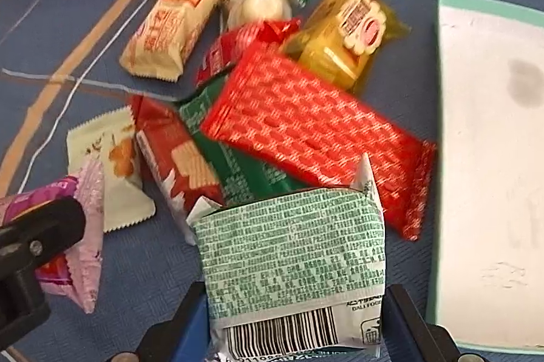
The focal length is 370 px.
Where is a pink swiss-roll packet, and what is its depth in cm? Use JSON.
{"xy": [72, 274], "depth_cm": 12.2}
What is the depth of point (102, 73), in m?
0.28
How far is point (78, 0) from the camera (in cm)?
35.7
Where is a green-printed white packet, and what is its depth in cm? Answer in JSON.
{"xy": [291, 267], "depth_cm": 10.9}
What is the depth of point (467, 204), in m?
0.19
